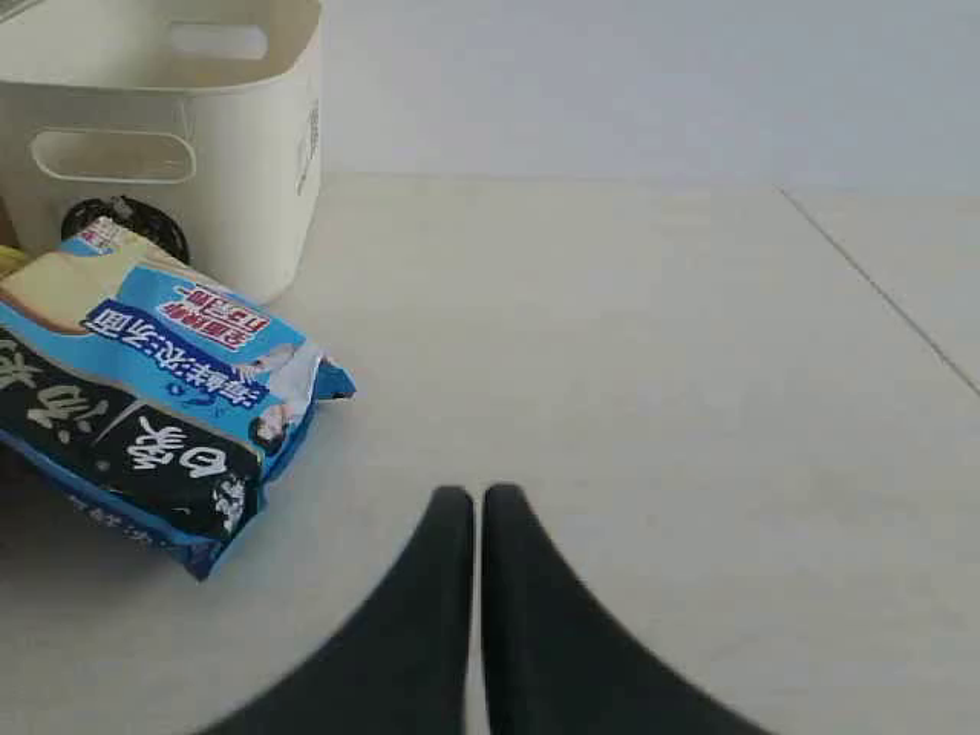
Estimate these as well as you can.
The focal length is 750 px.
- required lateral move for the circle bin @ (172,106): Left
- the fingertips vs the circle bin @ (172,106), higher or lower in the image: Lower
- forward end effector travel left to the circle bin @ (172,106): 11.6 in
